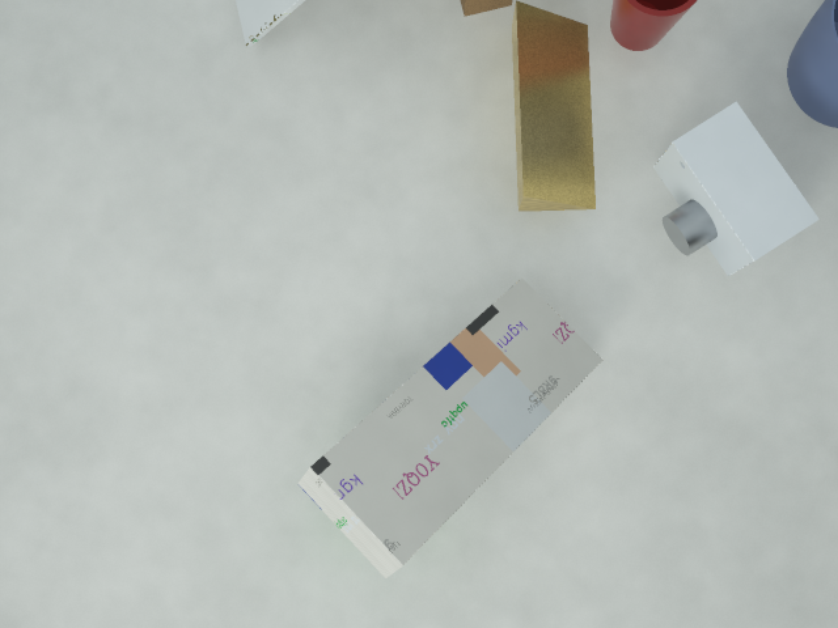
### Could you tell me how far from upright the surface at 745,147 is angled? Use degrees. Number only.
90

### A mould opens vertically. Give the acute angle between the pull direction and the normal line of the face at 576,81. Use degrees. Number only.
40

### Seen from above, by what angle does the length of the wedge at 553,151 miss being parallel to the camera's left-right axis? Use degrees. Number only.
89

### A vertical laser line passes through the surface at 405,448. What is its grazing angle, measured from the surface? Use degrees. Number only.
63

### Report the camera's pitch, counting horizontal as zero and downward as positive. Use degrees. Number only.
83

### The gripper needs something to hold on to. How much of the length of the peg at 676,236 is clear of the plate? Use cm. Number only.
2.0

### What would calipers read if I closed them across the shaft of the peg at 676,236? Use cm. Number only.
2.8

